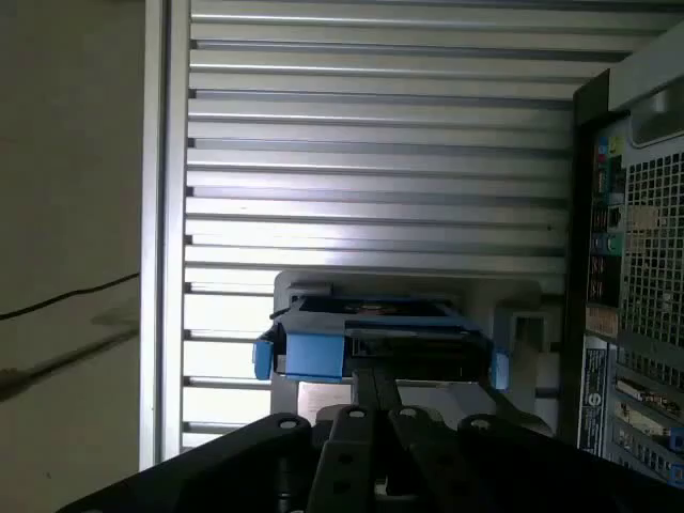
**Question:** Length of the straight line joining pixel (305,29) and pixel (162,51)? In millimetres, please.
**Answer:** approx. 118 millimetres

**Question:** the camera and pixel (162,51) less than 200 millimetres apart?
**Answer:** no

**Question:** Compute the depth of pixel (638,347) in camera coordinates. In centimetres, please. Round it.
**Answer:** approx. 27 centimetres

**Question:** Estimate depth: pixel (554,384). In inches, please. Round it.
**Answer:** approx. 14 inches

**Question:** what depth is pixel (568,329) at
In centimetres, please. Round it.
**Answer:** approx. 34 centimetres

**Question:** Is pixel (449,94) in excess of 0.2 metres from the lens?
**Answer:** yes

